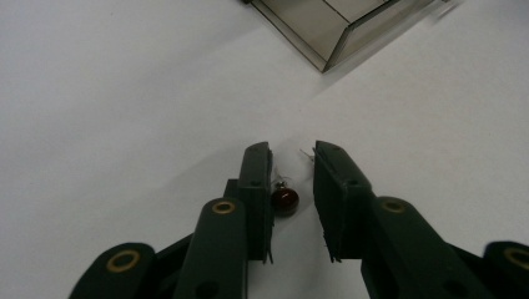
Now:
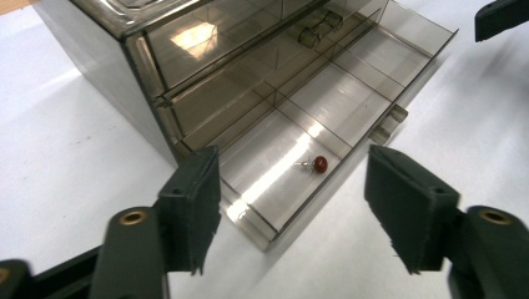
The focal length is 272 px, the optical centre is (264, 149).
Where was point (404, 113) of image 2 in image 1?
out of view
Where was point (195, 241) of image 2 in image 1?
on the gripper
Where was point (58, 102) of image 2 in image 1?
out of view
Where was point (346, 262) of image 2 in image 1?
[403, 95]
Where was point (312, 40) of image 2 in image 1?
out of view
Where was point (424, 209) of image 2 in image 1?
on the gripper
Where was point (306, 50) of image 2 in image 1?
out of view
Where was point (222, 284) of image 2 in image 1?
[279, 91]
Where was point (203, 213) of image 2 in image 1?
on the gripper
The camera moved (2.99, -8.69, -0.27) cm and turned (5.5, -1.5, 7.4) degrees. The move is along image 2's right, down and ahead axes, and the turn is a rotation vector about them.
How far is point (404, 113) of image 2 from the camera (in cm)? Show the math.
Match in image 1: out of view, so can't triangulate
Depth ≈ 18.2 cm
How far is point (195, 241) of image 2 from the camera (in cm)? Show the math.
Match in image 1: it moves with the camera, so can't triangulate
Depth ≈ 7.3 cm
